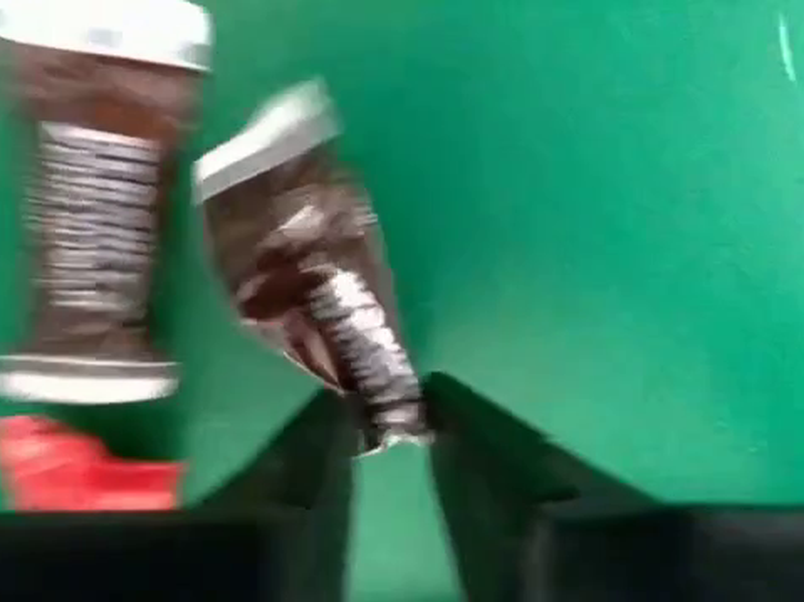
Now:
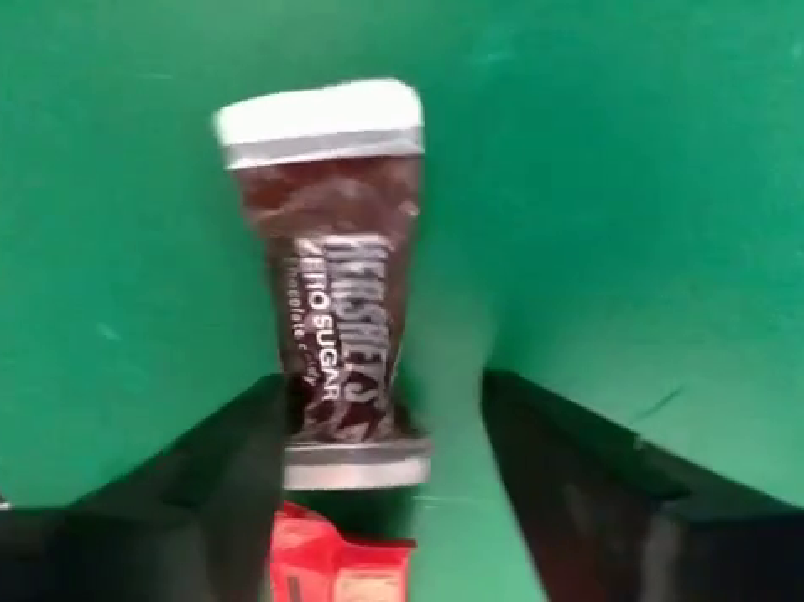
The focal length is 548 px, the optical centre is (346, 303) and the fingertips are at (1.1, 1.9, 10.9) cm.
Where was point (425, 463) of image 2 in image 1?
[164, 383]
